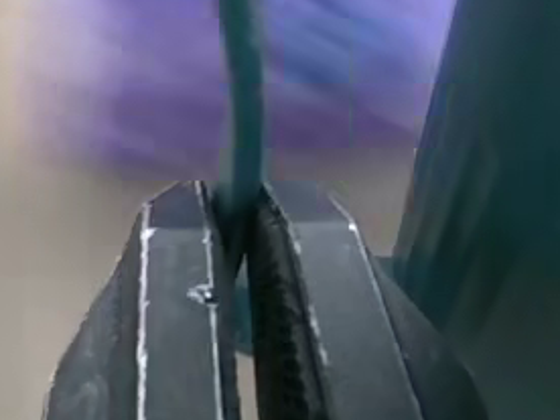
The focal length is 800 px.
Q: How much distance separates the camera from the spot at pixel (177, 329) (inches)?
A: 2.6in
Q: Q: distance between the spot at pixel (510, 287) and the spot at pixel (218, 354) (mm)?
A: 43mm
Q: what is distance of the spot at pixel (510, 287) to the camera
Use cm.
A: 9.7cm
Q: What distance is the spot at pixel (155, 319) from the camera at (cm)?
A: 6.8cm
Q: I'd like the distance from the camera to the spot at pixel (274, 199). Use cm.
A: 8.7cm
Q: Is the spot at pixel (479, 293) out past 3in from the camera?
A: yes
